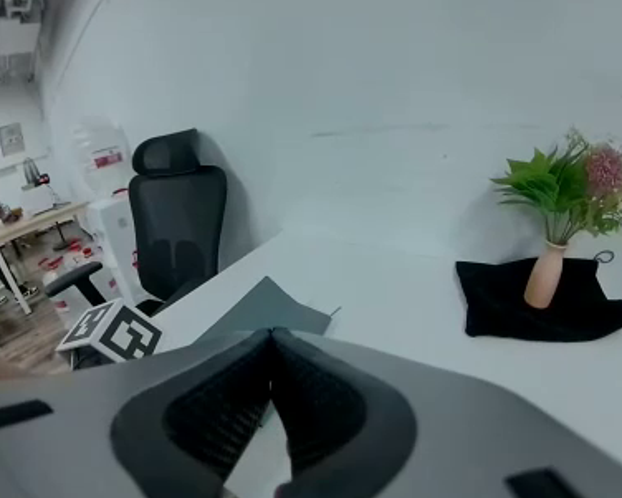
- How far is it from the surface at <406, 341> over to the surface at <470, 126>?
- ~419 mm
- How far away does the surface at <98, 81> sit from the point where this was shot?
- The surface at <98, 81> sits about 1035 mm away.
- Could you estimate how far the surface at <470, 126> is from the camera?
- Somewhere near 427 mm.
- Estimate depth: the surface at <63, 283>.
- Roughly 615 mm from the viewpoint.
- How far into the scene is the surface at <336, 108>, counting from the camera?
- The camera is 535 mm from the surface at <336, 108>.
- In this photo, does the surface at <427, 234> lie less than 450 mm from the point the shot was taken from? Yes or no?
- No
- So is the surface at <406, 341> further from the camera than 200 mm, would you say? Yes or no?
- Yes
